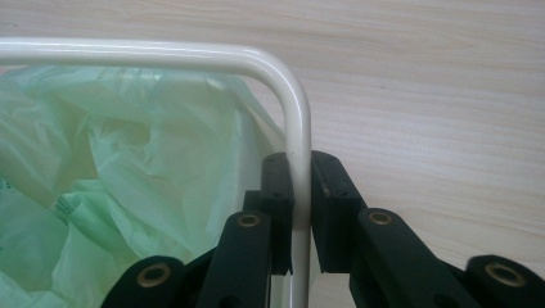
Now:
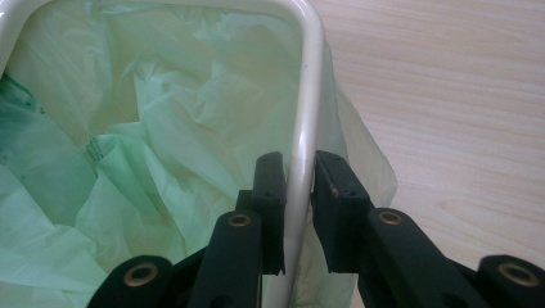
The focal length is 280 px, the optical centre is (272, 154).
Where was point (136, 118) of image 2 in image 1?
[96, 175]
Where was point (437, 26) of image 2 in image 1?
[392, 35]
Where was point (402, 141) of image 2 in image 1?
[361, 155]
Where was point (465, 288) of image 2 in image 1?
on the gripper
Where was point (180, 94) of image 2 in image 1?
[131, 155]
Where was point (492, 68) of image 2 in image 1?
[445, 76]
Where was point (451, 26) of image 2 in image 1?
[406, 34]
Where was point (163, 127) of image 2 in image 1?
[120, 186]
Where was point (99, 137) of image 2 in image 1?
[65, 196]
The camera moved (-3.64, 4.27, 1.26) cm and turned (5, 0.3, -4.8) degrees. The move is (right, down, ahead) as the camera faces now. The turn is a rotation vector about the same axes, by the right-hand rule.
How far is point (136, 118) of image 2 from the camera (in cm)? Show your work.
In image 1: (96, 175)
Lens distortion: small
Corrected for the turn = (96, 175) rotated by (-5, -0.3, 4.8) degrees = (90, 185)
Disparity in y = 185 - 118 = 67 px
Pixels from centre = 185 - 154 = 31 px
Depth = (focal length * move down - pixels from centre * move ahead) / disparity = (280 * 4.27 - 31 * 1.26) / 67 = (1195.6 - 39.06) / 67 = 1156.54 / 67 = 17.3 cm
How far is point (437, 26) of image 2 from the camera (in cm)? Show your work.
In image 1: (392, 35)
Lens distortion: small
Corrected for the turn = (392, 35) rotated by (-5, -0.3, 4.8) degrees = (395, 73)
Disparity in y = 73 - 26 = 47 px
Pixels from centre = 73 - 154 = -81 px
Depth = (focal length * move down - pixels from centre * move ahead) / disparity = (280 * 4.27 - (-81) * 1.26) / 47 = (1195.6 - (-102.06)) / 47 = 1297.66 / 47 = 27.6 cm
